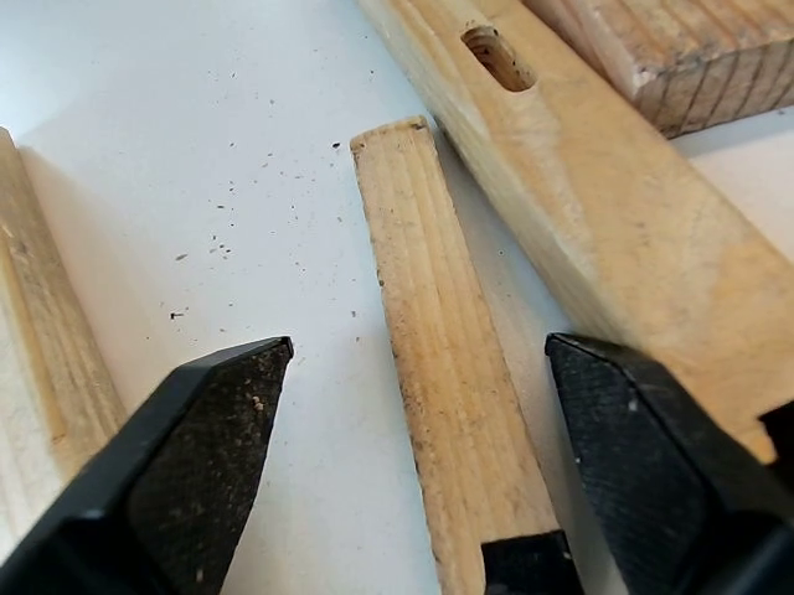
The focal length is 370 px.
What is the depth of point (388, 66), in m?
0.134
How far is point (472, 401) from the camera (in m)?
0.084
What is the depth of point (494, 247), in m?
0.111
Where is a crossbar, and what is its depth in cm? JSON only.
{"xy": [441, 372], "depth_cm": 8.8}
